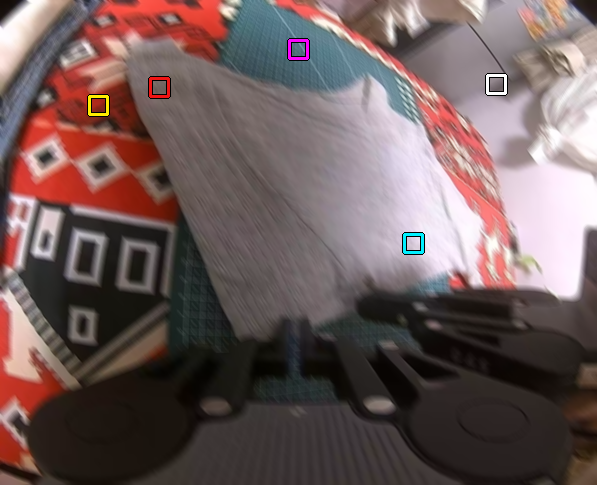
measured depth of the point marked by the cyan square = 265 mm
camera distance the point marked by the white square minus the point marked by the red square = 928 mm
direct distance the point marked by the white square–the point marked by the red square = 1830 mm
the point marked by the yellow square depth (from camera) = 134 mm
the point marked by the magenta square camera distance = 245 mm
